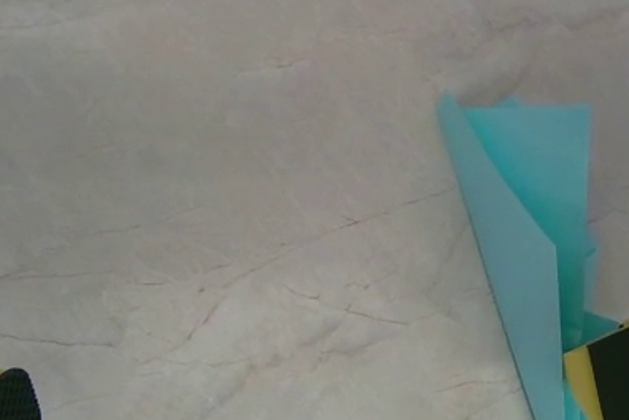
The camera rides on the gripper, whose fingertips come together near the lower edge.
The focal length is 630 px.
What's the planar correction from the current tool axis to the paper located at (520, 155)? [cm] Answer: 9.2 centimetres to the right, 6.0 centimetres down
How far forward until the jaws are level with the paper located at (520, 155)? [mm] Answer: 213 millimetres
